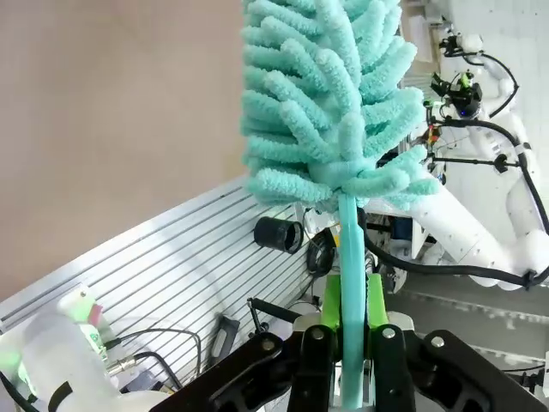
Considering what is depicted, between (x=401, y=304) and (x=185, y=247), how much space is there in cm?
319.5

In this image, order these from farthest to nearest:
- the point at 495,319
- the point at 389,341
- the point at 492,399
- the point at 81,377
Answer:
the point at 495,319, the point at 81,377, the point at 389,341, the point at 492,399

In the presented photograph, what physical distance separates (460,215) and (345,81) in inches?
26.34

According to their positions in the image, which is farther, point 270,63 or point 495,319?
point 495,319

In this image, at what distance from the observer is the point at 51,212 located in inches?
11.73

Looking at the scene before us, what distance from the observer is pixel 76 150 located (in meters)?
0.314

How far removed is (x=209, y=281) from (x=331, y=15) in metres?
0.652

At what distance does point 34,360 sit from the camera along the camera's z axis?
32.0 cm

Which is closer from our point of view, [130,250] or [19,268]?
[19,268]

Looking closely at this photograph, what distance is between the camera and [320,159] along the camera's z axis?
4.75 inches

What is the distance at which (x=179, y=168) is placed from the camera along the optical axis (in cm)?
43.7

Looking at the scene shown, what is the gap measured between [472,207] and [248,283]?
3.103m

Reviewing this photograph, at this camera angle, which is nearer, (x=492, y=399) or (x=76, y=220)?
(x=492, y=399)

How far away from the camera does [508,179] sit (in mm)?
2542

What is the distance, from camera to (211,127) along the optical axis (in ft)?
1.541

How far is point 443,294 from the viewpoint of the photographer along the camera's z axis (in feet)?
10.316

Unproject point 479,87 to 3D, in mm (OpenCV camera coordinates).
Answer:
(551, -334, 668)

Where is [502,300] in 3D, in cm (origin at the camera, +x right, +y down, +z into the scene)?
(256.2, 101.7, 275.2)

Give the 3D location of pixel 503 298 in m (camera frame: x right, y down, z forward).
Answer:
(2.602, 0.995, 2.769)

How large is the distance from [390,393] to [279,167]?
0.095m

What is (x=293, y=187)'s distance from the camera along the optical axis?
12.1 cm

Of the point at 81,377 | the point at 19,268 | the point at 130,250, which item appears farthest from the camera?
the point at 130,250

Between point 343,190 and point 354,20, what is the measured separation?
0.076 m
